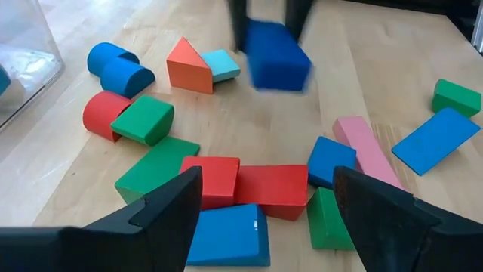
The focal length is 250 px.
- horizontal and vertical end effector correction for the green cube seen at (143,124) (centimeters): 8.2 to the left, then 0.5 up
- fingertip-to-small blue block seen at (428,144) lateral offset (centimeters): 14.4 to the right
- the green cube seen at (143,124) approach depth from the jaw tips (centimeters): 7.2
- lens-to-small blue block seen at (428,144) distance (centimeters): 20.3
